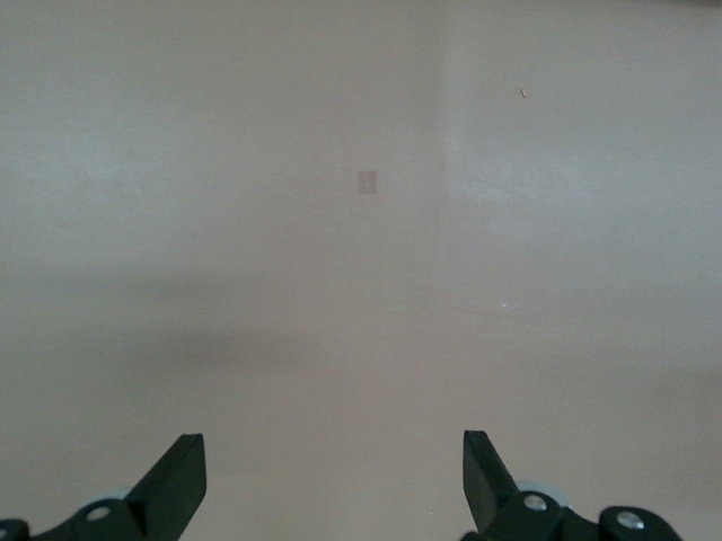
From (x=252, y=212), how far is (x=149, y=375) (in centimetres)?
26.4

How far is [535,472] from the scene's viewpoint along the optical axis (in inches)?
24.44

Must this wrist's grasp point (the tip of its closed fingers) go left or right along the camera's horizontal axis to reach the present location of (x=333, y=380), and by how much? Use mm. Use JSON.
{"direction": "left", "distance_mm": 32}

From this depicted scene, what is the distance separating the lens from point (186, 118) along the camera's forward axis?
54.8 centimetres

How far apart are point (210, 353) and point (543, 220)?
18.80 inches

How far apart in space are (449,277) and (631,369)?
28.9 centimetres

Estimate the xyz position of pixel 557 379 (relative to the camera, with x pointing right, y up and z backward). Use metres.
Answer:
(0.268, -0.144, -0.604)

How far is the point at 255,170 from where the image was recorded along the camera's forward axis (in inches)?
21.97

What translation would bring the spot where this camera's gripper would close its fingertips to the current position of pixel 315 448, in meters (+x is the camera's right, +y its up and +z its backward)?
(-0.058, -0.179, -0.444)

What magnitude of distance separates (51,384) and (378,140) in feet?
1.795

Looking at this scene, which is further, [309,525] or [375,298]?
[309,525]

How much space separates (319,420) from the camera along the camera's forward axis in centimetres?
60.3

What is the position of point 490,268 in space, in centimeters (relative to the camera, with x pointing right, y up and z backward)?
(16.7, 0.9, -58.1)

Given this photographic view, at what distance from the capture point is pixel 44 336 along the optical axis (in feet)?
1.898

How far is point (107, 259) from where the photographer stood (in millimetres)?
568

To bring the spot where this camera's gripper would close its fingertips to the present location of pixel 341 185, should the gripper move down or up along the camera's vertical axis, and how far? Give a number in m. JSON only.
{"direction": "up", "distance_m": 0.178}

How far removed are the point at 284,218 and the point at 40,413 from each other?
16.94 inches

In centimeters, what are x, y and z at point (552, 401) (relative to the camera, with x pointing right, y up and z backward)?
(26.2, -17.7, -60.8)

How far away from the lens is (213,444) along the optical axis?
60.4 cm

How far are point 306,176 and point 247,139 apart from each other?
0.285ft

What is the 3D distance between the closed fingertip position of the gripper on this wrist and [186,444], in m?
0.053

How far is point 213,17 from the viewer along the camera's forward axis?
1.748 ft

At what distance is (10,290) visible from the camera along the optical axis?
57.0cm

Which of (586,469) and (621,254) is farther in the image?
(586,469)

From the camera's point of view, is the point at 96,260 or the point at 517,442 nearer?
the point at 96,260
